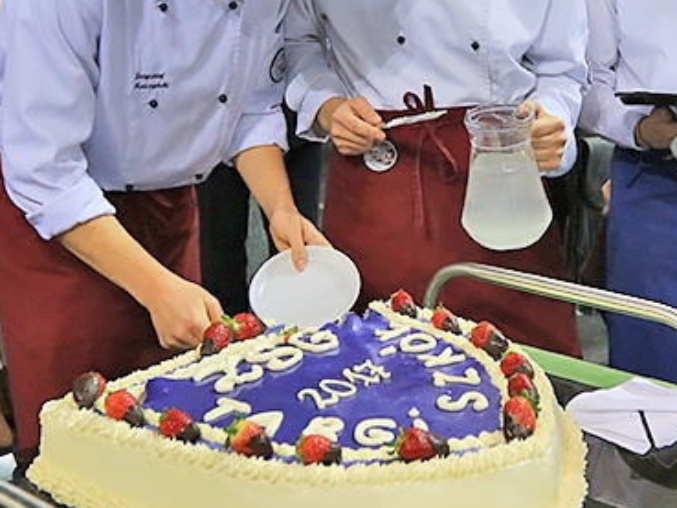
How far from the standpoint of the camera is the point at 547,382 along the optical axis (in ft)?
4.78

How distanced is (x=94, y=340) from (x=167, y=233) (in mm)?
210

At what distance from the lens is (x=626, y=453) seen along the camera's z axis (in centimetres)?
139

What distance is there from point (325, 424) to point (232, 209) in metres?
2.00

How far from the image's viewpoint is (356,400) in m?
1.40

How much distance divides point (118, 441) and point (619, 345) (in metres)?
1.10

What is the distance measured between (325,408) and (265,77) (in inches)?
25.5

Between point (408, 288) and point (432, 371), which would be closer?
point (432, 371)

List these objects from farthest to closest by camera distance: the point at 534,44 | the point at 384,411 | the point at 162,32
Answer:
the point at 534,44 → the point at 162,32 → the point at 384,411

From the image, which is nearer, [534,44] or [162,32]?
[162,32]

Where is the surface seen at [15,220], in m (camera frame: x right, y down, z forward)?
(-0.47, -0.05, 1.70)

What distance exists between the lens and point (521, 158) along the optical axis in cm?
155

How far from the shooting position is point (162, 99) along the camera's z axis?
1.66 metres

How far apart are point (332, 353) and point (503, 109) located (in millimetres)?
436

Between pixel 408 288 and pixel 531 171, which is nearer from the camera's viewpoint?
pixel 531 171

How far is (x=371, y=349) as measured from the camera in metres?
1.55

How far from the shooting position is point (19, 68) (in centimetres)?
154

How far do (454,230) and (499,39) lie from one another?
333 mm

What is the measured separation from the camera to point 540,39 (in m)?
1.90

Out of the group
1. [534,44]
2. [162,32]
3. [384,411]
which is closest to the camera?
[384,411]

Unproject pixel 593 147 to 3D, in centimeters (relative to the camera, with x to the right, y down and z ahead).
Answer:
(79, -33, 337)

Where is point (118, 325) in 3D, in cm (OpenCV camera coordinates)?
(-33, 11, 176)

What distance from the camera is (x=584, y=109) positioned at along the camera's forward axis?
2.05 metres
